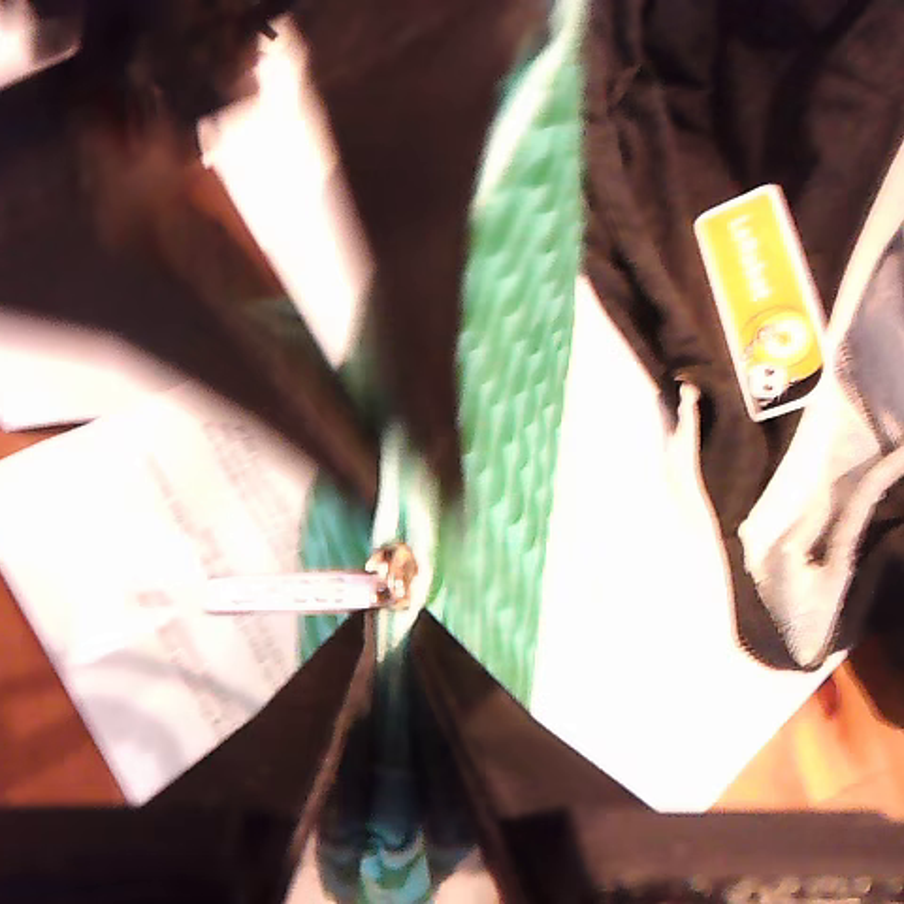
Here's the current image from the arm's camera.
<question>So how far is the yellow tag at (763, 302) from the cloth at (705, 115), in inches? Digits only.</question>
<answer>4.1</answer>
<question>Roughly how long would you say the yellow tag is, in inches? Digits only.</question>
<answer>3.9</answer>
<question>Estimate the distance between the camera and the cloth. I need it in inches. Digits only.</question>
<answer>16.1</answer>
